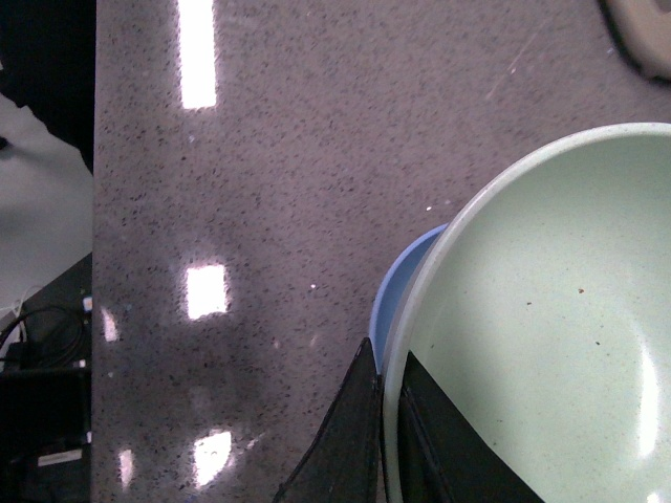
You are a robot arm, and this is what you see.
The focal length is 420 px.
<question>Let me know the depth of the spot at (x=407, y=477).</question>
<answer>That's 7.7 centimetres.</answer>
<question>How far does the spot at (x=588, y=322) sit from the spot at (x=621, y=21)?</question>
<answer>approx 31.2 centimetres</answer>
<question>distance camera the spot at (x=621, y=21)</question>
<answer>Looks like 32.2 centimetres.</answer>
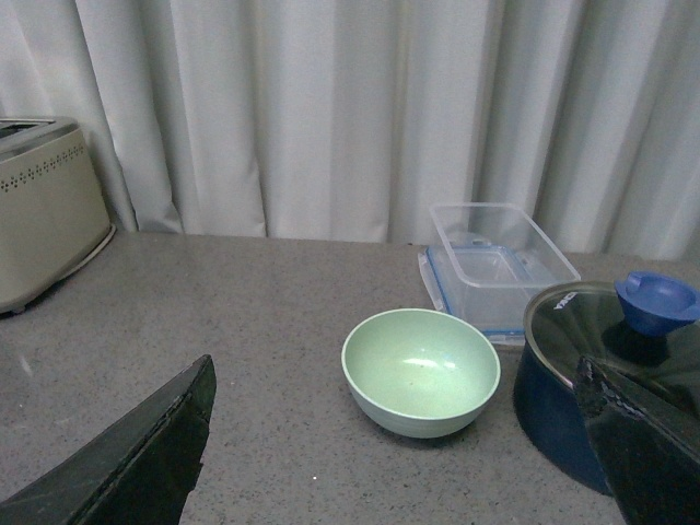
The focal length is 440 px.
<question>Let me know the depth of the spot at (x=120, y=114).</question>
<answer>That's 58.9 centimetres.</answer>
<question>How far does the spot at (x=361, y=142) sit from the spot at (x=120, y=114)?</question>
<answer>approx 33.1 centimetres</answer>
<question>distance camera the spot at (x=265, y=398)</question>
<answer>Looks like 41.3 centimetres.</answer>
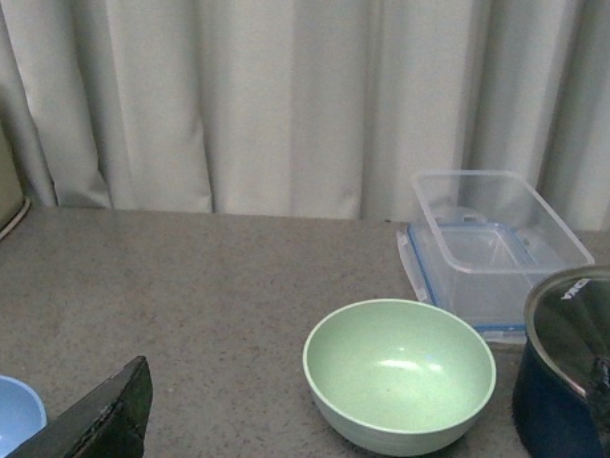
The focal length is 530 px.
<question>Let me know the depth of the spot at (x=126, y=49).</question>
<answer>That's 59.5 centimetres.</answer>
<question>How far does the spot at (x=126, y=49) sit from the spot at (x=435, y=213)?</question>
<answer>approx 40.7 centimetres</answer>
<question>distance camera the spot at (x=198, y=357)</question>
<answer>Looks like 46.2 centimetres.</answer>
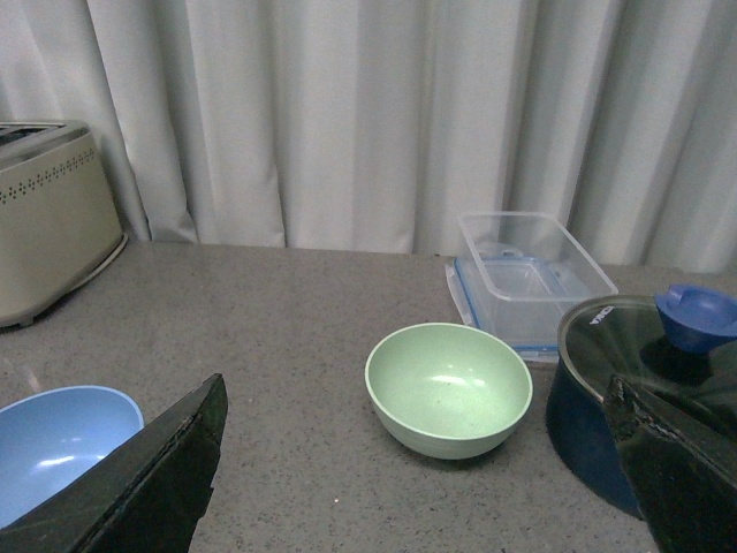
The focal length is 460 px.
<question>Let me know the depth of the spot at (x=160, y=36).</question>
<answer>That's 57.7 centimetres.</answer>
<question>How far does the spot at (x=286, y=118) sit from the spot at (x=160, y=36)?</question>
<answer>approx 18.4 centimetres</answer>
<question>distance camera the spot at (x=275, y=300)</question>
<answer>Looks like 58.3 centimetres.</answer>
